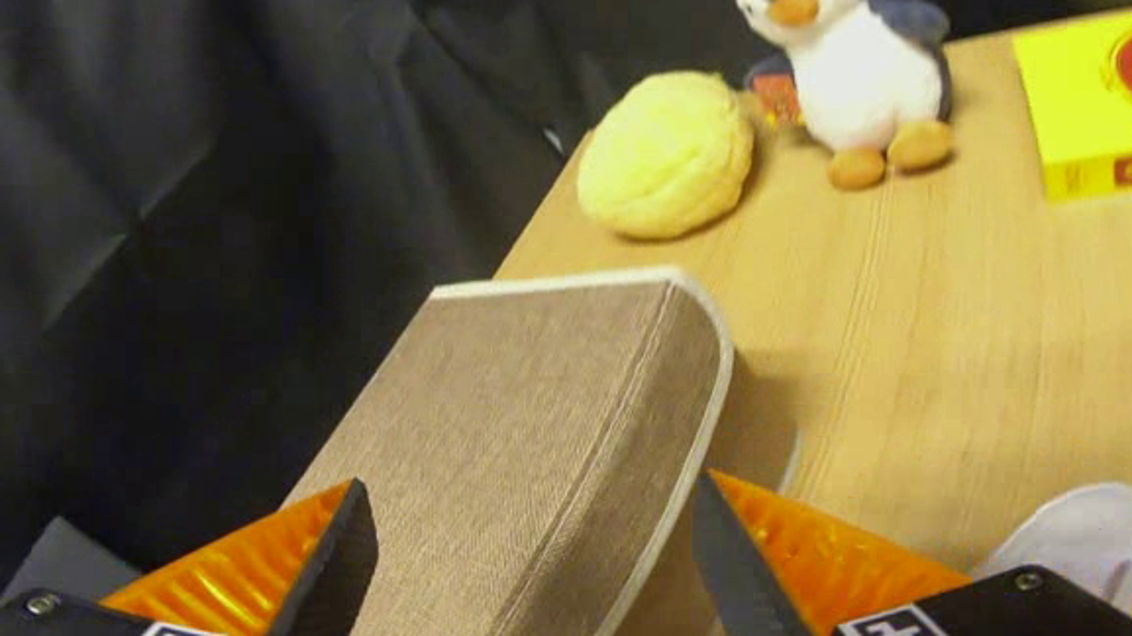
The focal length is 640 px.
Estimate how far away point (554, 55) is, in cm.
104.3
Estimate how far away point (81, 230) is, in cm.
78.5
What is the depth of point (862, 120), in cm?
43.6
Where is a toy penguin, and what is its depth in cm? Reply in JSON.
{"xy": [864, 65], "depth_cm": 41.8}
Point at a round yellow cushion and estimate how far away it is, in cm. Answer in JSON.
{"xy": [671, 144], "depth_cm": 50.9}
